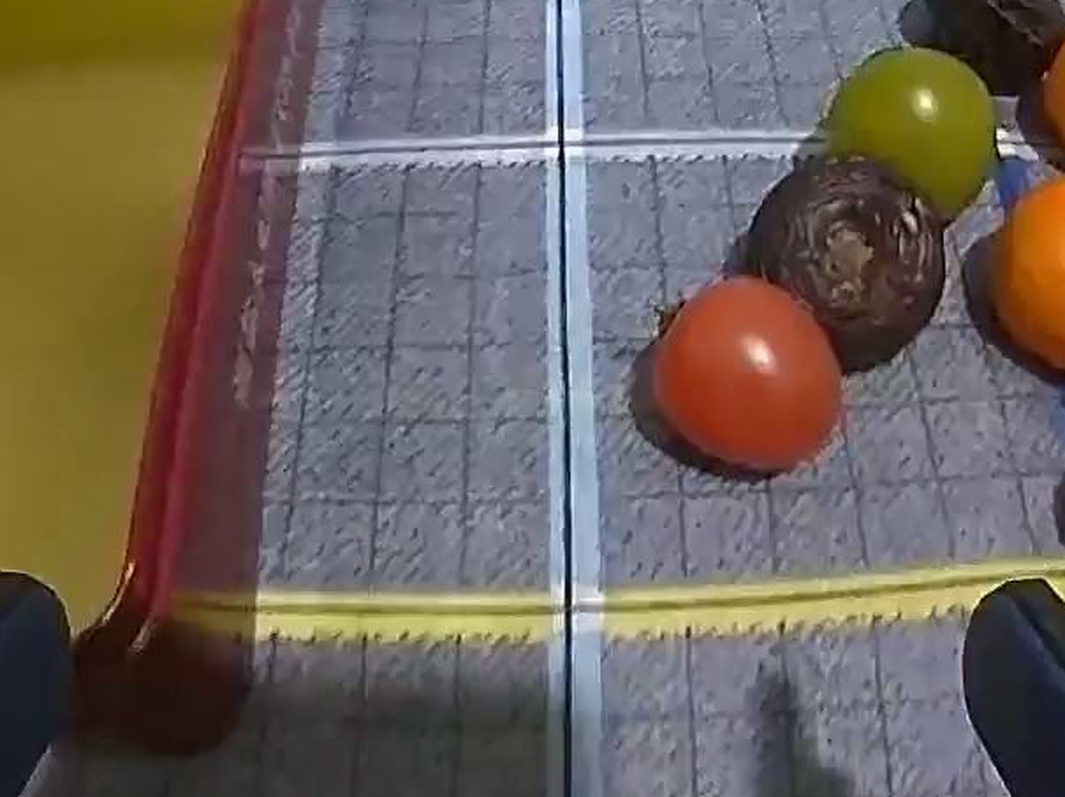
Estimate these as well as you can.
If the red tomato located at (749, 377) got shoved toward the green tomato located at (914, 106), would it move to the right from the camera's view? yes
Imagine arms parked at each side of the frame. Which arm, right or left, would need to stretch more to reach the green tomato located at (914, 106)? left
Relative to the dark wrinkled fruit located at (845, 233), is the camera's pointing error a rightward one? no
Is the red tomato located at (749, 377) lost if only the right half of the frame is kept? no
